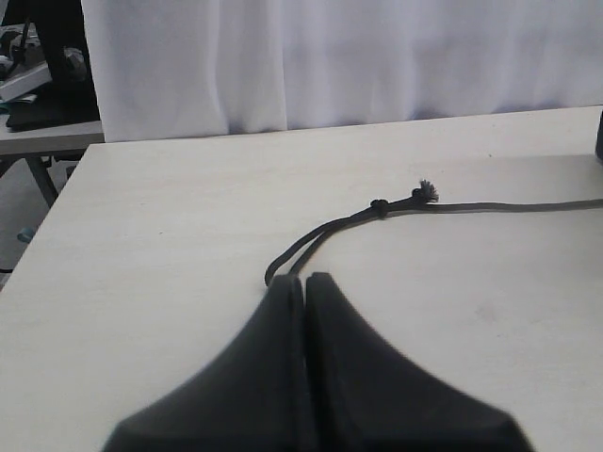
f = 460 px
The gripper must shift which way to line up with the knot at (380, 206), left or right?
Answer:
right
How far must you still advance to be level with the knot at (380, 206), in millimetres?
Answer:
356
